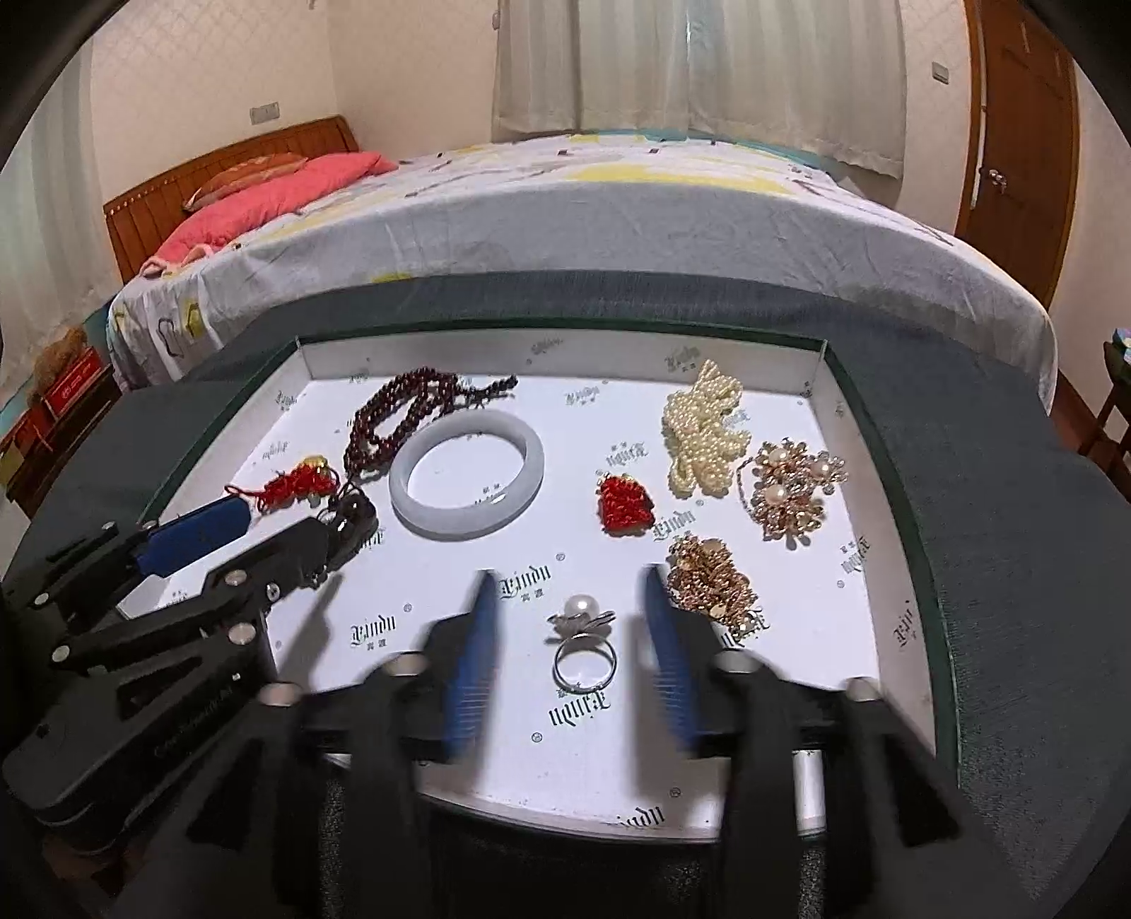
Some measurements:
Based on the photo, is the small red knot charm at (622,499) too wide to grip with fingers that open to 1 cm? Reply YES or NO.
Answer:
YES
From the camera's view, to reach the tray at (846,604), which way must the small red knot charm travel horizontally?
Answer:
right
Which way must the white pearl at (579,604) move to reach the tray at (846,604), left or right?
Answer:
right
